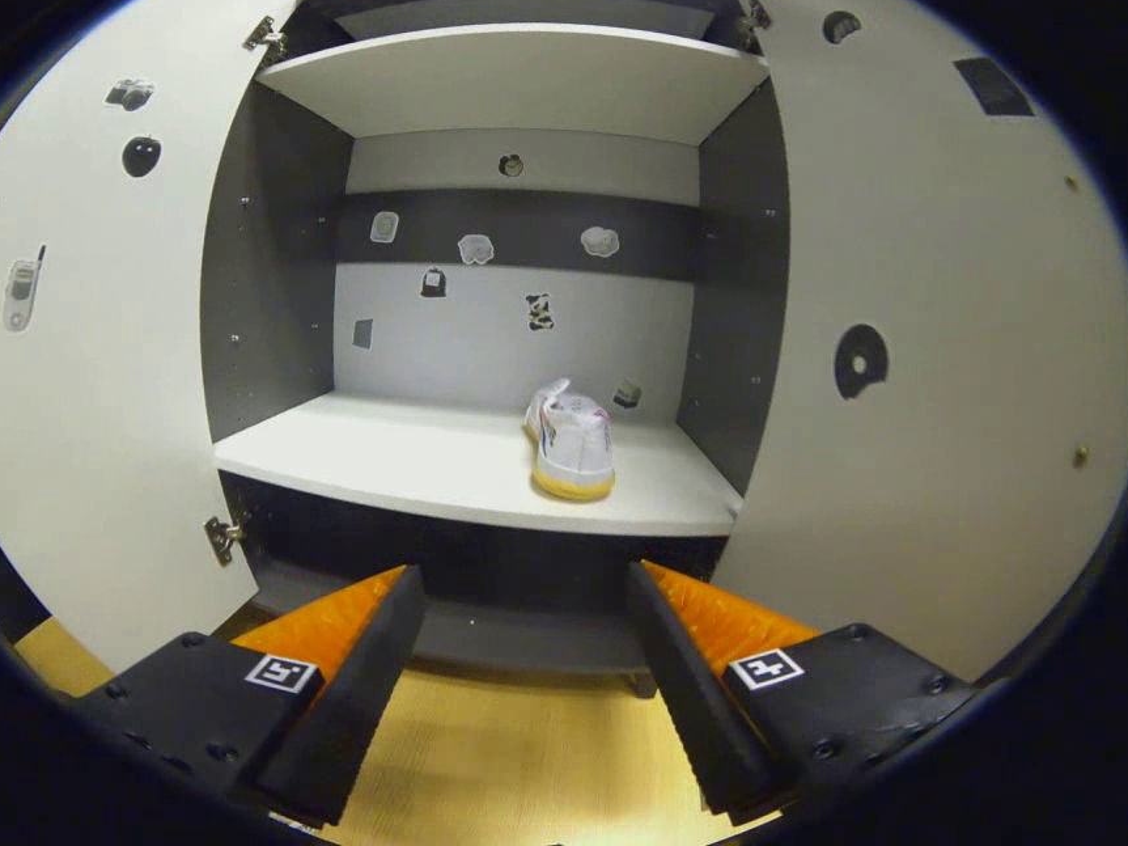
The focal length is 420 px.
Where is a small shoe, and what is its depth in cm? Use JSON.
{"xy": [575, 435], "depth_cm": 29.1}
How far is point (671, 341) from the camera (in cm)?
51.6
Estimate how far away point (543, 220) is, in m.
0.494
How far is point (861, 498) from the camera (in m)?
0.142
